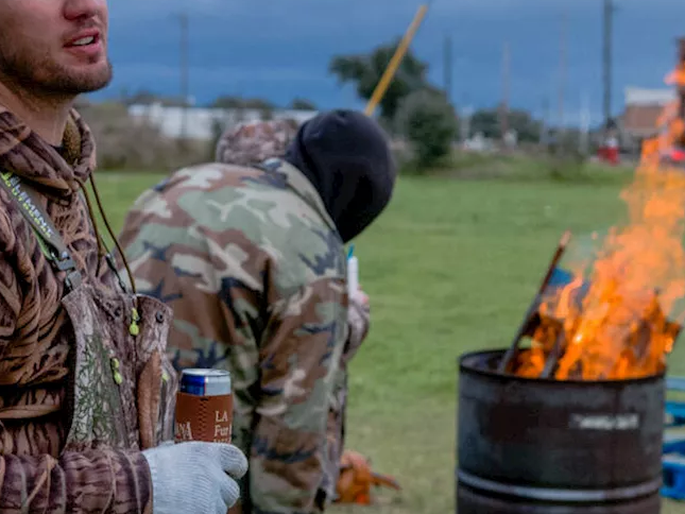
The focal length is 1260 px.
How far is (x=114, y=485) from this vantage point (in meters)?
2.02

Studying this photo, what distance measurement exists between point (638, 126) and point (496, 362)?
74119 millimetres

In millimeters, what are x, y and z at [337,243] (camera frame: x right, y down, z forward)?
(-16, -41, 3906)

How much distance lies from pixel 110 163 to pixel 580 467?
32111mm

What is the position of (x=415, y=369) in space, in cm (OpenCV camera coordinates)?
(68, 104, 1170)

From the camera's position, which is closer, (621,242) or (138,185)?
(621,242)

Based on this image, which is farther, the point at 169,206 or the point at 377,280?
the point at 377,280

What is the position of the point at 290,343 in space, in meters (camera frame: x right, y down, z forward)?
(-0.15, 0.25, 3.68)

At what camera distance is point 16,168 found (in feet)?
7.12

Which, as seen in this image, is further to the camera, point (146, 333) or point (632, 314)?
point (632, 314)

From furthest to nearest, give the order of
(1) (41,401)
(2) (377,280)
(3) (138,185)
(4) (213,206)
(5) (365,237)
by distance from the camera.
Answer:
(3) (138,185) → (5) (365,237) → (2) (377,280) → (4) (213,206) → (1) (41,401)

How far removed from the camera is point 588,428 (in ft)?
15.0

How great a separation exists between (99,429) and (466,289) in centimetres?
1496

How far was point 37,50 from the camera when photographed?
2226 mm

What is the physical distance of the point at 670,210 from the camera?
5.75 metres

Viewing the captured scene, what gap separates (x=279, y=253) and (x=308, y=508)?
2.50 ft

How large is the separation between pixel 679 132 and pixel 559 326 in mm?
1242

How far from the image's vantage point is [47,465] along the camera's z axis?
200cm

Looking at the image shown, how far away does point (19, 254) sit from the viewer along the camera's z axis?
2068 millimetres

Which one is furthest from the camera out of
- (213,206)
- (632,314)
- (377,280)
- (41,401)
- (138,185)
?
(138,185)

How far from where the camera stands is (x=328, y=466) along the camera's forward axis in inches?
158

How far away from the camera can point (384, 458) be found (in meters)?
8.59

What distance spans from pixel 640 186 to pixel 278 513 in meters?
2.90
